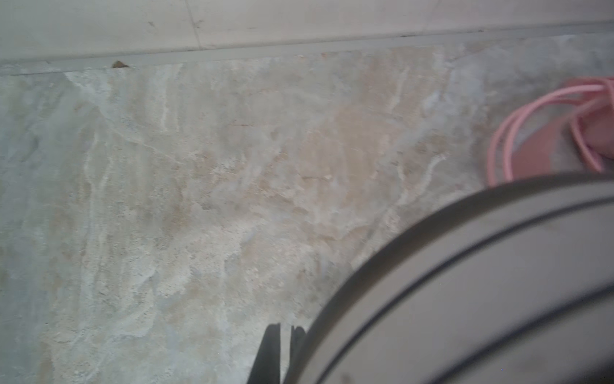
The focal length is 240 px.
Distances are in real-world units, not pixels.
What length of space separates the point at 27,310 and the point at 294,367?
11.95 inches

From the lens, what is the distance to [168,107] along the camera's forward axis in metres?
0.288

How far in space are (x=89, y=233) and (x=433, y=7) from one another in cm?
50.7

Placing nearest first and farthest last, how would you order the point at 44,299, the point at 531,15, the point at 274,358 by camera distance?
1. the point at 274,358
2. the point at 44,299
3. the point at 531,15

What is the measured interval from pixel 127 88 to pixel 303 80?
225 mm

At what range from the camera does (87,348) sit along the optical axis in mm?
202

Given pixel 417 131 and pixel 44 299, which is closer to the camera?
pixel 44 299

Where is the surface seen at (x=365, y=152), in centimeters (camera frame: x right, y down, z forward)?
(6.8, -4.3, 30.2)

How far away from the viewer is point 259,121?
0.975 ft

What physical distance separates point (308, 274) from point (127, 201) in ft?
0.686

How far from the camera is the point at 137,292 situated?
222mm

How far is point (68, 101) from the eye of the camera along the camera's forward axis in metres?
0.273

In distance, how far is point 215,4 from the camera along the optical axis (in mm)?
298

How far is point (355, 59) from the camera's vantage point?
0.345 meters

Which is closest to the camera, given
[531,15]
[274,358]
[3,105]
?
[274,358]

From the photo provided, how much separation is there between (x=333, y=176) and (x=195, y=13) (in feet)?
0.861

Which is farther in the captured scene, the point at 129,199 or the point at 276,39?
the point at 276,39

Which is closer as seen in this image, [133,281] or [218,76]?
[133,281]

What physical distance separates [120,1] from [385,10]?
1.110ft

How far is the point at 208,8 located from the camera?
0.983 feet

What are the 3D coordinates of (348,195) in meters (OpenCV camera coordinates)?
(0.045, 0.005, 0.282)

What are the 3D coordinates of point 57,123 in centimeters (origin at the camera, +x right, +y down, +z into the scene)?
(-30.0, -7.7, 26.3)

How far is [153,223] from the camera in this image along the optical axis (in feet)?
0.800
